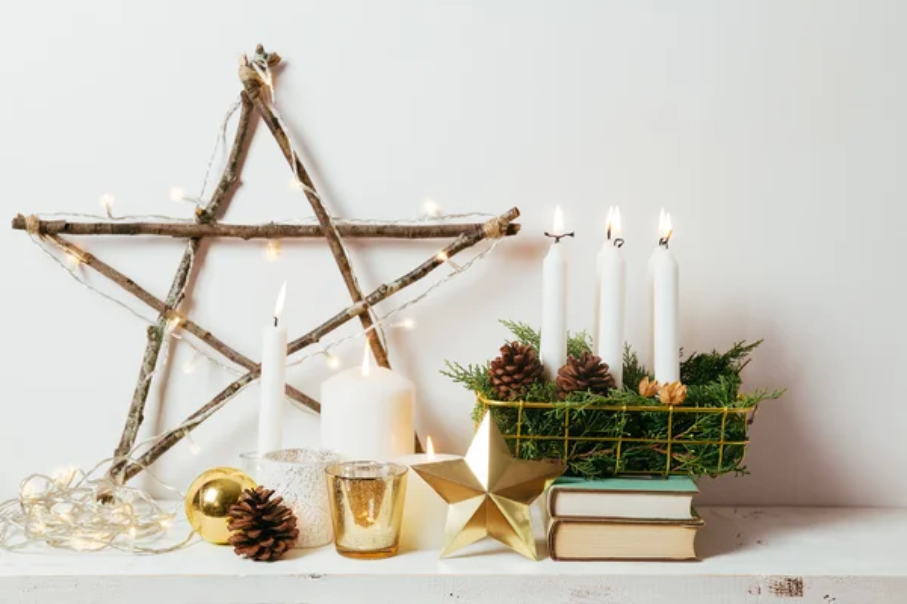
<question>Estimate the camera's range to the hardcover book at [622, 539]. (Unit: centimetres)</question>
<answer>121.2 cm from the camera.</answer>
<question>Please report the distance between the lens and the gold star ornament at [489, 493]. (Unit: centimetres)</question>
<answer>Depth: 121.6 cm.</answer>
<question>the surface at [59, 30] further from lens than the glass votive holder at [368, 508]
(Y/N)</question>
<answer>Y</answer>
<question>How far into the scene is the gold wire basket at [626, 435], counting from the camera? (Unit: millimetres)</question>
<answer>1244 mm or so.</answer>
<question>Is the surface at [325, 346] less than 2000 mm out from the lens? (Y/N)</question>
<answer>Y</answer>
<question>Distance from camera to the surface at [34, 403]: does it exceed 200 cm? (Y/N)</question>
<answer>N</answer>
